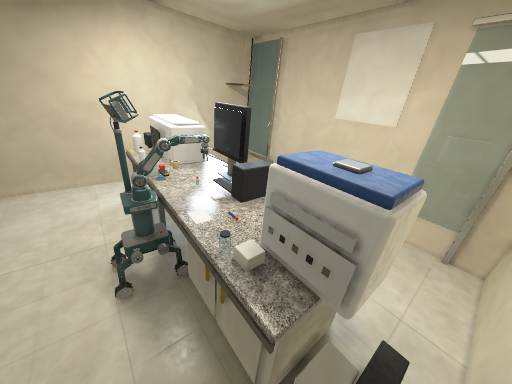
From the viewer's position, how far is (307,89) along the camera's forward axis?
374.7cm

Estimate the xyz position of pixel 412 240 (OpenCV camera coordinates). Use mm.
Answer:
(2276, 705, 2916)

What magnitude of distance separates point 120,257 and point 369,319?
2.458 metres

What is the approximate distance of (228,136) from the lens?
2092 millimetres

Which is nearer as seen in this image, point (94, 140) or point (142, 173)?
point (142, 173)

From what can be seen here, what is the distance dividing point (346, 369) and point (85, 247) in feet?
9.053

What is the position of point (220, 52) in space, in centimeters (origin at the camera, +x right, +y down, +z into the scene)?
(-74.3, -292.0, 419.6)

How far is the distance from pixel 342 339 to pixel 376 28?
3.749 meters

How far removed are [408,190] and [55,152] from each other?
455.7 centimetres

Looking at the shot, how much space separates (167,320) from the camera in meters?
1.657

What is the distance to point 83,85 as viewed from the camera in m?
3.120

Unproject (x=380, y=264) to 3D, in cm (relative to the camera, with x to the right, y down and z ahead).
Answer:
(50.4, 29.4, 81.2)

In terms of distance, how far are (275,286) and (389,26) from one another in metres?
3.525

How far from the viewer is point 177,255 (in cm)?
202.9

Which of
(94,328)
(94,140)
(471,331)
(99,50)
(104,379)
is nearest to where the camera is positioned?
(104,379)

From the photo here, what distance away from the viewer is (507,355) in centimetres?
116.6

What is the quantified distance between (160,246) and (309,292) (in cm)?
143.5

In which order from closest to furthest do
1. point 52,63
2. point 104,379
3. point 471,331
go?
point 104,379 < point 471,331 < point 52,63

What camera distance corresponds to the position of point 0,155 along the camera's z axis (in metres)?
2.867

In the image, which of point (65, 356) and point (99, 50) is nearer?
point (65, 356)

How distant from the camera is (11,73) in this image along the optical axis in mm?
2657

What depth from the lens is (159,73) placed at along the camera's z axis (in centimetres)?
367.3
